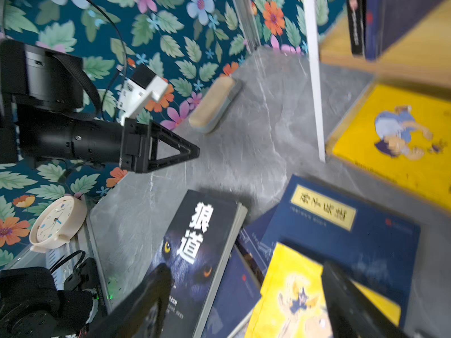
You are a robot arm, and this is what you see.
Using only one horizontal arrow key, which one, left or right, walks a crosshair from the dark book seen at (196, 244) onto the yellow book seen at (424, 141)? Right
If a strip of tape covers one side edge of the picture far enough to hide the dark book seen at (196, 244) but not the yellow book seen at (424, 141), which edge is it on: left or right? Left
